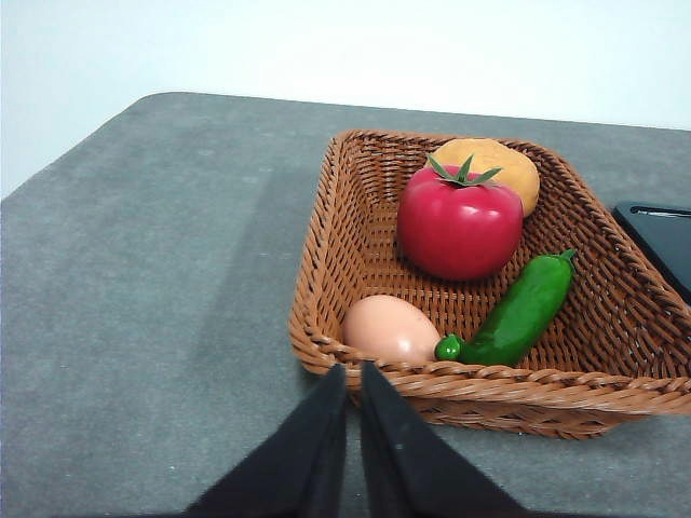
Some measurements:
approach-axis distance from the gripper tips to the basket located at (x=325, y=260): 14.3 centimetres
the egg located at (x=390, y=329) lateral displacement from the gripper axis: right: 1.7 centimetres
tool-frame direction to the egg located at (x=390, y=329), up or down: down
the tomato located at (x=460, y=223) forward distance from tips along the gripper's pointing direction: 17.8 centimetres
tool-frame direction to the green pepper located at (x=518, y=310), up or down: down
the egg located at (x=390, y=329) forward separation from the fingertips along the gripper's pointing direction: 10.8 centimetres
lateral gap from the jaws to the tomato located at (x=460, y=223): right: 6.3 centimetres
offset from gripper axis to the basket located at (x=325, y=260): left: 1.6 centimetres, down: 2.2 centimetres
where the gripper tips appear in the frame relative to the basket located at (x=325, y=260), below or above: below
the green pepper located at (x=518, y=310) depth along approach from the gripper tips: 14.3 centimetres
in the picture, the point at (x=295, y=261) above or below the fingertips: above
